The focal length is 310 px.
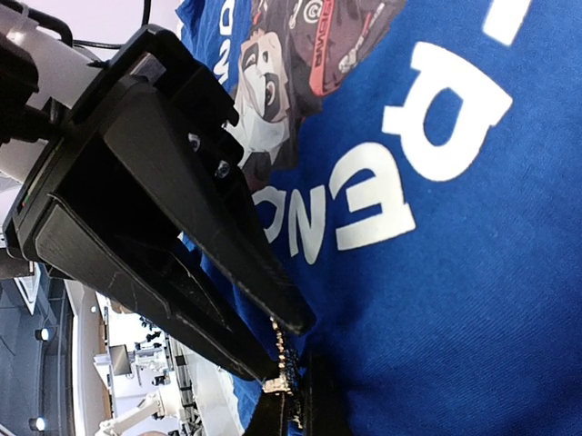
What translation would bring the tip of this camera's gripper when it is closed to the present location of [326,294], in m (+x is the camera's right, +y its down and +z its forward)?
(0.014, -0.024, 0.016)

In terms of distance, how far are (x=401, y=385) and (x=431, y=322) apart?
2.3 cm

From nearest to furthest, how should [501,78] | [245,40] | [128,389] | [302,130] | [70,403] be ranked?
[501,78] < [302,130] < [245,40] < [128,389] < [70,403]

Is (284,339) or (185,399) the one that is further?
(185,399)

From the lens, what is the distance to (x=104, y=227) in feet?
0.294

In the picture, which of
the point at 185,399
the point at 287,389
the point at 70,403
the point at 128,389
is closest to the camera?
the point at 287,389

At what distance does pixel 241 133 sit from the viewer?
183 mm

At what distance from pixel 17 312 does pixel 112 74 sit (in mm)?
5225

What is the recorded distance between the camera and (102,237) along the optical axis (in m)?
0.082

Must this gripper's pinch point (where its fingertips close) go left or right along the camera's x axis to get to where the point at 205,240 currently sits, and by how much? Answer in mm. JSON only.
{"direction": "left", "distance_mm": 22}

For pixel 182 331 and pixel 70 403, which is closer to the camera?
pixel 182 331

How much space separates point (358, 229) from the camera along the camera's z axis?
0.302ft

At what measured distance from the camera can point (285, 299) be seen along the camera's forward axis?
8.1 centimetres

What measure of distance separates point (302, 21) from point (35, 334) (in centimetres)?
531.5

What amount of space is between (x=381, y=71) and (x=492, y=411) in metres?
0.090

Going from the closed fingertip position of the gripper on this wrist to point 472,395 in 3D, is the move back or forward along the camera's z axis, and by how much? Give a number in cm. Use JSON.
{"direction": "back", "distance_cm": 3.9}

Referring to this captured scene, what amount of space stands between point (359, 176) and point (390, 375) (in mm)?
59

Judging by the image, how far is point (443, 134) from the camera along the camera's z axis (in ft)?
0.207

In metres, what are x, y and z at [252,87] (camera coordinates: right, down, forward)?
(-0.017, -0.070, 0.162)

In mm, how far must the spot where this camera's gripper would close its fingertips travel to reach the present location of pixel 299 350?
23

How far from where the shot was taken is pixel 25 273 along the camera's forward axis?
0.783 meters

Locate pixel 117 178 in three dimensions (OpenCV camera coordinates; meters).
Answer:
(-0.057, -0.013, 0.097)

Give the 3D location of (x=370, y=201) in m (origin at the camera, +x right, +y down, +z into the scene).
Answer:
(0.025, -0.004, 0.087)

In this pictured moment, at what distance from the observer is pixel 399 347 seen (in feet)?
0.252

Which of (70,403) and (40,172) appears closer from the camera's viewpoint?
(40,172)

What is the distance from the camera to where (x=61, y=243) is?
81 millimetres

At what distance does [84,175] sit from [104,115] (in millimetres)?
20
